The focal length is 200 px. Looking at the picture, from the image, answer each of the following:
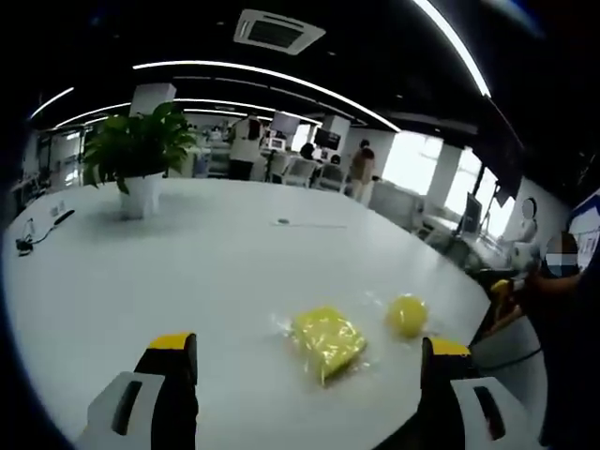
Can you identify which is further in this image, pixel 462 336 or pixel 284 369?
pixel 462 336

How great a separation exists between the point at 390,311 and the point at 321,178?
303.4 cm

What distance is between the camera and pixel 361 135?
5.55m

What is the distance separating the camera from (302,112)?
567.5cm

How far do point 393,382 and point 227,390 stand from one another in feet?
0.72

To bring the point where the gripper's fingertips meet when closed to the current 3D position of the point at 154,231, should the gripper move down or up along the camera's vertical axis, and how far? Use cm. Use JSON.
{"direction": "up", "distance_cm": 8.1}

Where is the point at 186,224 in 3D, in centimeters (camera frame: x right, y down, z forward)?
(-31.5, -4.9, 43.1)

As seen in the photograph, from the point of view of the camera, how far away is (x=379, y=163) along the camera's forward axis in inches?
202.26

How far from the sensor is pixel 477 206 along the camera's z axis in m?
0.80

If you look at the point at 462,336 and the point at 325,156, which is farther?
the point at 325,156

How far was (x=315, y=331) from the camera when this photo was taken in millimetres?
232

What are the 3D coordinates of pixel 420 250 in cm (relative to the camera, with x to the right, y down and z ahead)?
(46.2, 2.9, 74.2)

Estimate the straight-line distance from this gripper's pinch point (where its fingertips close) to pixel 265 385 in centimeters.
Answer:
13.4

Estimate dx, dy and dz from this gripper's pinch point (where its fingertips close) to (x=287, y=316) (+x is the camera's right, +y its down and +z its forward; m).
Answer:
(-0.032, 0.060, 0.164)

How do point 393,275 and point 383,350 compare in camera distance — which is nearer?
point 383,350

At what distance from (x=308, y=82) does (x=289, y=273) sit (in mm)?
4102

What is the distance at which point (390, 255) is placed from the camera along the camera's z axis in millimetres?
606

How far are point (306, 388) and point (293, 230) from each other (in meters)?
0.44

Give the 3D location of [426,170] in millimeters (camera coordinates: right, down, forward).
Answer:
(2827, -1801, 4011)

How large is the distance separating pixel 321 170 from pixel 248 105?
13.471ft

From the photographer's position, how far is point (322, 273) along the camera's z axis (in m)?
0.42

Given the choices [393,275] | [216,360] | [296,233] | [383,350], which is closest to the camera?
[216,360]

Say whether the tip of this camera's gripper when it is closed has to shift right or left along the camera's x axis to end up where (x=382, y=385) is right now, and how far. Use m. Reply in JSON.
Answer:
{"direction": "right", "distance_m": 0.102}

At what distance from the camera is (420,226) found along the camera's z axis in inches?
87.46

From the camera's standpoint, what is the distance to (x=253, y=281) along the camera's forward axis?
1.102 ft

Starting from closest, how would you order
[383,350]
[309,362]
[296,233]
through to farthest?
[309,362]
[383,350]
[296,233]

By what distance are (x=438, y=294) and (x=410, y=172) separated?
490.4 centimetres
